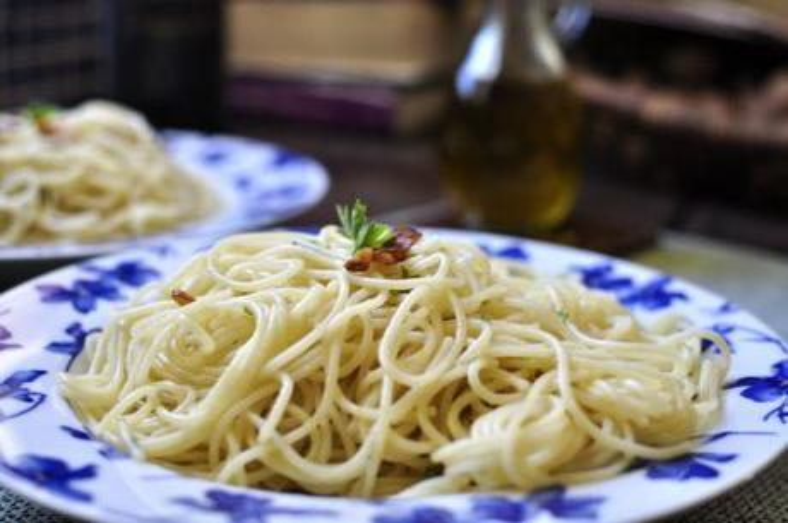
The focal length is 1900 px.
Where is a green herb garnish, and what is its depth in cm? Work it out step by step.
Location: (362, 227)
Opposite edges: (336, 208), (384, 244)
Size in the image = sqrt((384 - 336)^2 + (244 - 208)^2) = 60 px
Actual size: about 1.9 cm
Depth = focal length * actual size / size in the image = 1900 * 1.9 / 60 = 60.2 cm
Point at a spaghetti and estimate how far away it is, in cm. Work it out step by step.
Location: (391, 371)
Opposite edges: (77, 360), (720, 386)
Size in the image = sqrt((720 - 77)^2 + (386 - 360)^2) = 644 px
Actual size: about 19.1 cm
Depth = focal length * actual size / size in the image = 1900 * 19.1 / 644 = 56.4 cm
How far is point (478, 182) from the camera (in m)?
0.87
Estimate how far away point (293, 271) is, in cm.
59.6
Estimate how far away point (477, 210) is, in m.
0.87
